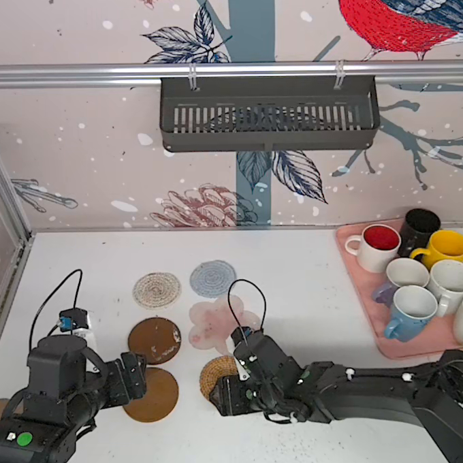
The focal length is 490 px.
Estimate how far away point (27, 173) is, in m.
1.15
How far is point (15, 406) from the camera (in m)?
0.57
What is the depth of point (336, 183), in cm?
119.1
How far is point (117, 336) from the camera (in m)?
1.04
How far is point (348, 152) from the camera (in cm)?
112.0
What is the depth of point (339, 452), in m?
0.88
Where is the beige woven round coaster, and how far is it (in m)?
(155, 289), 1.110 m
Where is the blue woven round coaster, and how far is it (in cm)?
(212, 278), 112.6 cm
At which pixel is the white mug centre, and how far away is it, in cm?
(449, 279), 104.9 cm
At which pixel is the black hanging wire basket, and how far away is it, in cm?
(218, 114), 108.5 cm
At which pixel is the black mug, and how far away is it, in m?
(417, 228), 1.097 m
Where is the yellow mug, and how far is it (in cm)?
(445, 244), 108.9 cm
